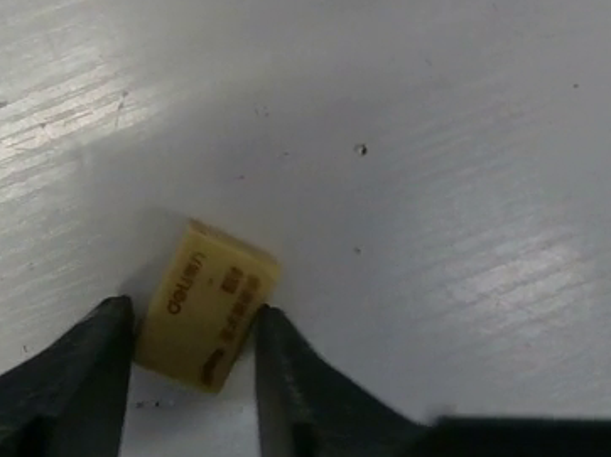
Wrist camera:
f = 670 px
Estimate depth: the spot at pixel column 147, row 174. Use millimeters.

141

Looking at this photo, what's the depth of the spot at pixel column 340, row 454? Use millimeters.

65

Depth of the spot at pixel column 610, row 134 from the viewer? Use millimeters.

157

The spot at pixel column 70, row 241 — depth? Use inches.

5.6

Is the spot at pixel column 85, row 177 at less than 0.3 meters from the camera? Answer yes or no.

yes

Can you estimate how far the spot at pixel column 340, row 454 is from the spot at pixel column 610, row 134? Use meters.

0.120

